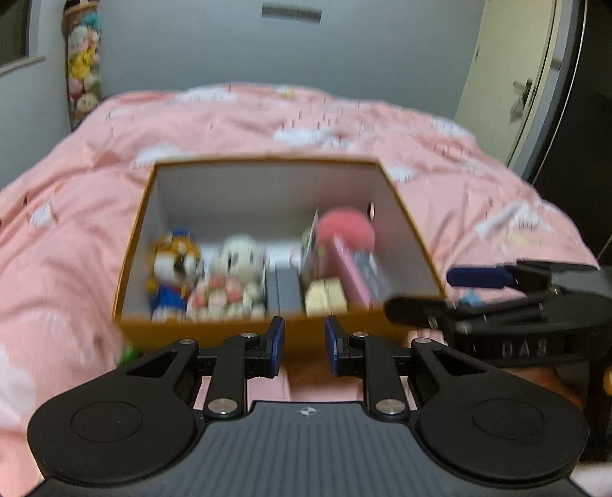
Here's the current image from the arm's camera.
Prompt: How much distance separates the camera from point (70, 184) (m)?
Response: 0.341 metres

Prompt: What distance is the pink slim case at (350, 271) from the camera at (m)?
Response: 0.272 metres

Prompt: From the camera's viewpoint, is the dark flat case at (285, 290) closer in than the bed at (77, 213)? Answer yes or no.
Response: yes

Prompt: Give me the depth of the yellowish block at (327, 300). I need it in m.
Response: 0.269 metres

